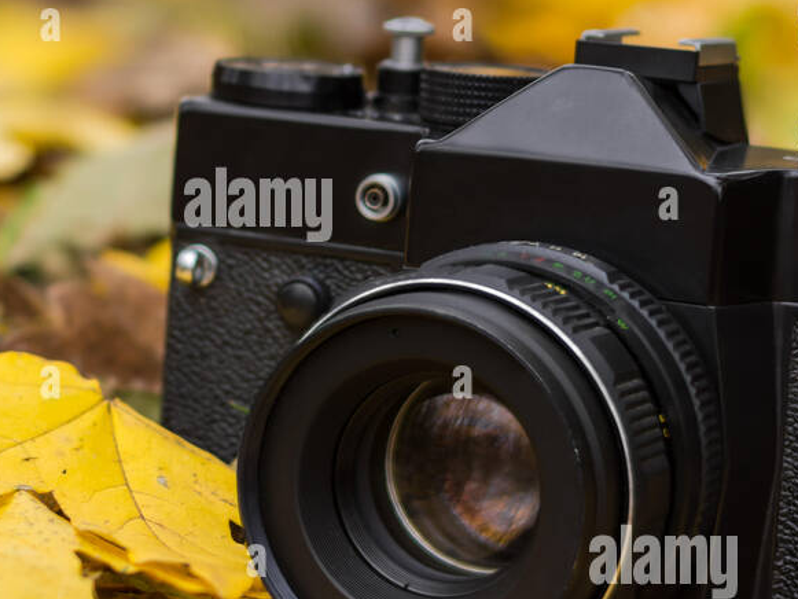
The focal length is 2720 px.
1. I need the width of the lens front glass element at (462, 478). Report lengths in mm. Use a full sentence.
The lens front glass element at (462, 478) is roughly 31 millimeters across.
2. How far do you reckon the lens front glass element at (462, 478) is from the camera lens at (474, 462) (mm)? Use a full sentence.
The direct distance between the lens front glass element at (462, 478) and the camera lens at (474, 462) works out to 4 millimeters.
